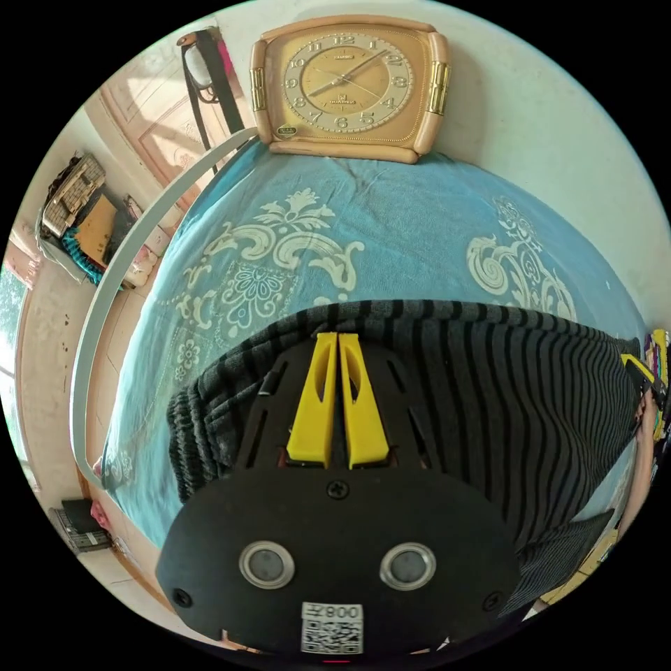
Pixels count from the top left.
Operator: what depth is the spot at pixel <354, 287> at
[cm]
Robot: 33.7 centimeters.
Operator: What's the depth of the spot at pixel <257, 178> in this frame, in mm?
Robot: 456 millimeters.
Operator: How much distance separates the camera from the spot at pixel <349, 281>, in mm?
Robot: 340 millimeters.
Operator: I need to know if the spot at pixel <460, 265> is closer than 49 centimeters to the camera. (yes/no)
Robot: Yes.
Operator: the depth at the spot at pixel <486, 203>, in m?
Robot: 0.377 meters.
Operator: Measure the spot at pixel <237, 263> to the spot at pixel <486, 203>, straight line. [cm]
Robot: 67.9 centimeters.
